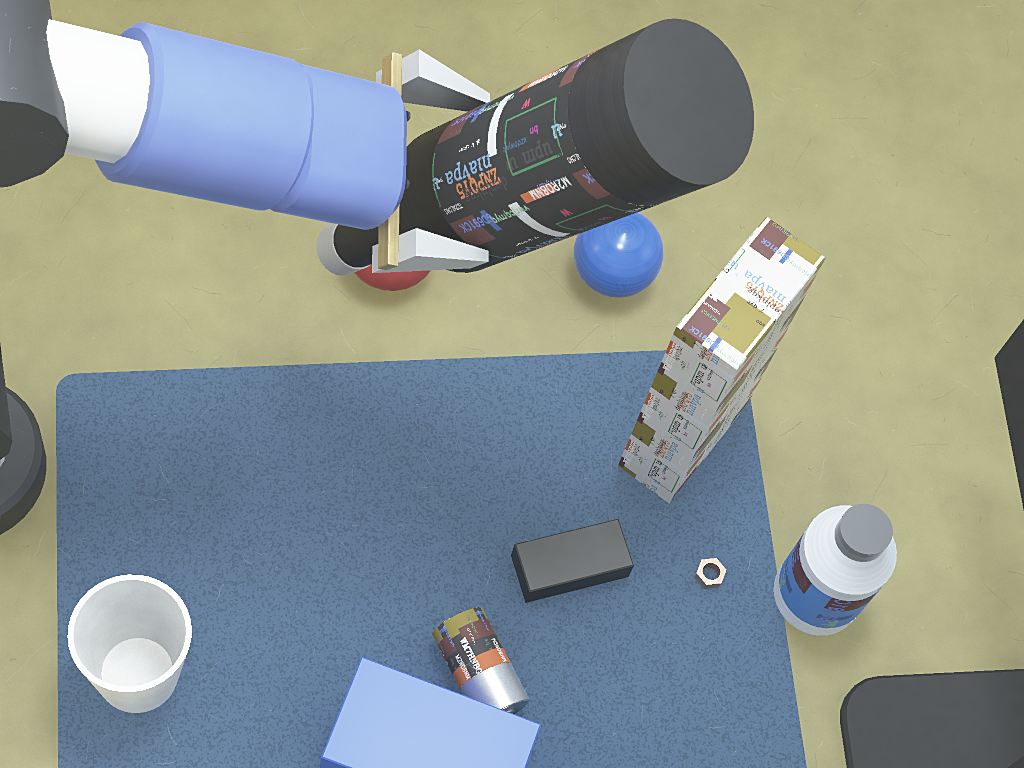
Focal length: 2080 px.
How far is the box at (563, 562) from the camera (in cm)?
124.1
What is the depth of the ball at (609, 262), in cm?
128.5
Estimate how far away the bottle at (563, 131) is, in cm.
94.9
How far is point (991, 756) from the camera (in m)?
1.218
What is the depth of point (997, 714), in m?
1.229
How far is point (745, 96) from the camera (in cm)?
94.1
